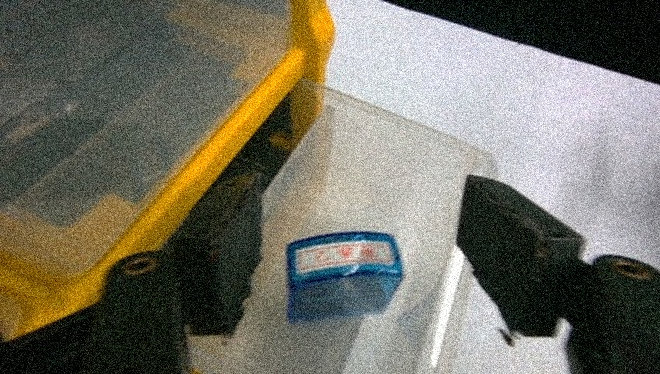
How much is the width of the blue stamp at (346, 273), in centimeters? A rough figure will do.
5 centimeters

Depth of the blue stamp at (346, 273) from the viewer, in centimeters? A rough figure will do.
13 centimeters

